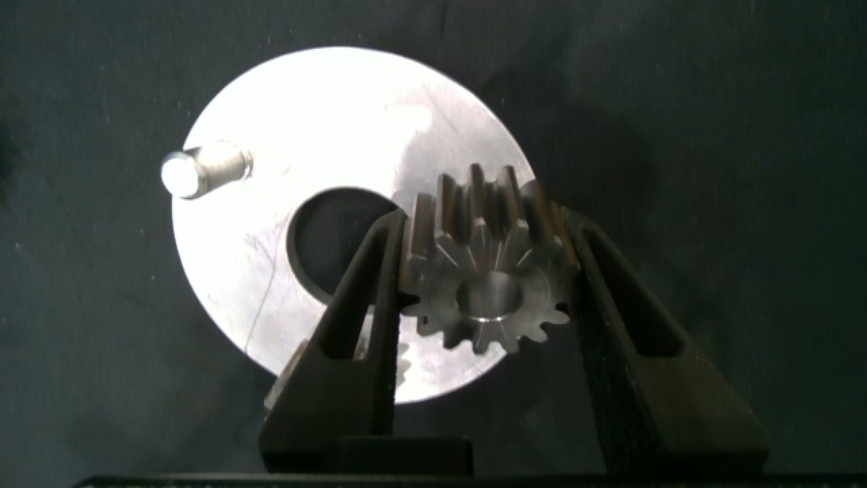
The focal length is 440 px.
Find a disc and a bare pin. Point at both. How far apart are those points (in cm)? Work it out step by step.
Disc: pixel (312, 122), depth ≈ 14.4 cm
Bare pin: pixel (203, 171), depth ≈ 12.6 cm
Offset across the image ≈ 3.2 cm
Depth offset = 14.4 − 12.6 = 1.8 cm
Total distance = √(offset across the image² + depth offset²) = √(3.2² + 1.8²) = 3.7 cm
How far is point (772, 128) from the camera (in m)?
0.135
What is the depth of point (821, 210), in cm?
14.3
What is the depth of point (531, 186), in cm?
10.9
